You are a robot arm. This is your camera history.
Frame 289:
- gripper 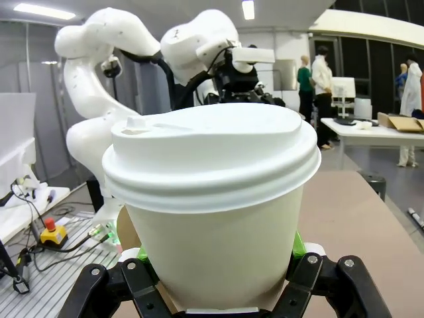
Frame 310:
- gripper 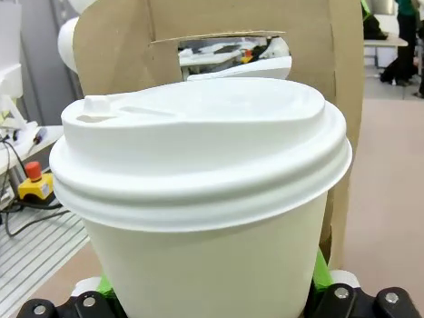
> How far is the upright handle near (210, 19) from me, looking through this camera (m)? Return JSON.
{"value_m": 0.14}
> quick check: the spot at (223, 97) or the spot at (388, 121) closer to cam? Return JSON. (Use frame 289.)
{"value": "spot at (223, 97)"}
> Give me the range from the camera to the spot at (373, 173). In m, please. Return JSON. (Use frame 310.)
{"value_m": 0.39}
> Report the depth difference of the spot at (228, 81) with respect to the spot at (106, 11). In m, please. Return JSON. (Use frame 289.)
{"value_m": -0.10}
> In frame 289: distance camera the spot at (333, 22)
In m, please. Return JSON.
{"value_m": 4.79}
